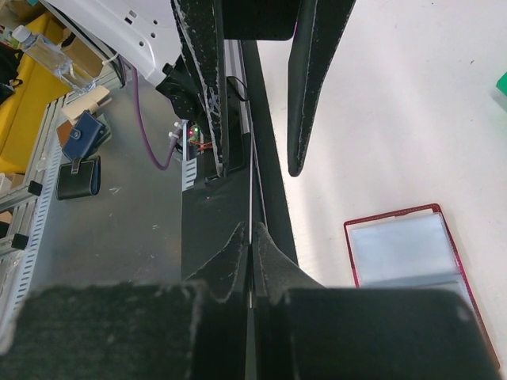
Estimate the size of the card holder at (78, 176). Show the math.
Real size ≈ 7.8 cm
Opposite edges: (78, 158), (78, 197)
Size in pixels = 197 - 158 = 39 px
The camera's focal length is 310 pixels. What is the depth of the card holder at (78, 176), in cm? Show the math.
Depth = focal length × real size / size in pixels = 310 × 7.8 / 39 = 62.0 cm
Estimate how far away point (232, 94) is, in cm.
52.3
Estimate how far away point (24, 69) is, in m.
2.21
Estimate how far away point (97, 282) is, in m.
0.49
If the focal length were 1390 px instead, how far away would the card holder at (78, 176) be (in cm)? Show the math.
Depth = focal length × real size / size in pixels = 1390 × 7.8 / 39 = 278.0 cm
